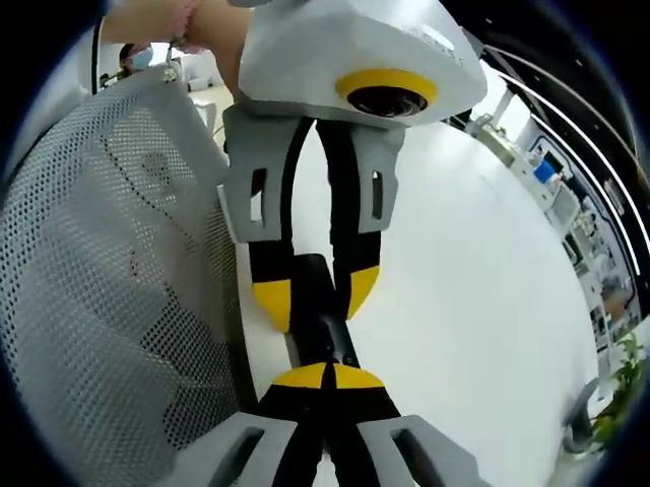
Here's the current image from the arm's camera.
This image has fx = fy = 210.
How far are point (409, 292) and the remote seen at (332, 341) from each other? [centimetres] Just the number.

9.1

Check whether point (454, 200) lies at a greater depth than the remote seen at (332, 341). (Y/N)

Y

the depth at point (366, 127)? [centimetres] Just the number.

9.7

